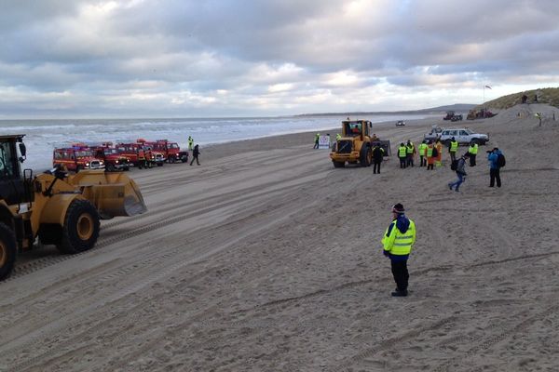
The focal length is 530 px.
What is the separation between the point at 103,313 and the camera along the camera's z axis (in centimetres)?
774

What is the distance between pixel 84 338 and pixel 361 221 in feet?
27.4

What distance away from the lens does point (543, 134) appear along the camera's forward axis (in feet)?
122

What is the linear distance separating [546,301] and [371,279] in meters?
2.62

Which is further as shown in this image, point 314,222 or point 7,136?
point 314,222

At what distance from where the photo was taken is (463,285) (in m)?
8.00

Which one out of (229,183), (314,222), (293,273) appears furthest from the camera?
(229,183)

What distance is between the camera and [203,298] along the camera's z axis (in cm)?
817

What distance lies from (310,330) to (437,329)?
153 centimetres

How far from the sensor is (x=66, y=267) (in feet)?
34.2

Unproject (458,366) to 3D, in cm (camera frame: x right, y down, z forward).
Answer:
(181, 183, 538)

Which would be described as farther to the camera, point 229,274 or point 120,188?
point 120,188

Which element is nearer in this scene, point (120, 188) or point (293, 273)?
point (293, 273)

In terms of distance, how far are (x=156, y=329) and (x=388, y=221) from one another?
784 cm

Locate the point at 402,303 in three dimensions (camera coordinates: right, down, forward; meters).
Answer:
(1.70, 1.63, 7.36)

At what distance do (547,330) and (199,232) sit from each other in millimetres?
8988

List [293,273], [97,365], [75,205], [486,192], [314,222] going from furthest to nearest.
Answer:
[486,192]
[314,222]
[75,205]
[293,273]
[97,365]

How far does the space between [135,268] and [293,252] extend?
123 inches

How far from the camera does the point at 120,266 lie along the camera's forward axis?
1039 centimetres

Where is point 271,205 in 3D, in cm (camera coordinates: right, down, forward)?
(-26, 63, 1759)

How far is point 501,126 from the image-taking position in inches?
2261

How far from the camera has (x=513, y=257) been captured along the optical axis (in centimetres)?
935

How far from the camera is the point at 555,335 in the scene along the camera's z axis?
5.91m
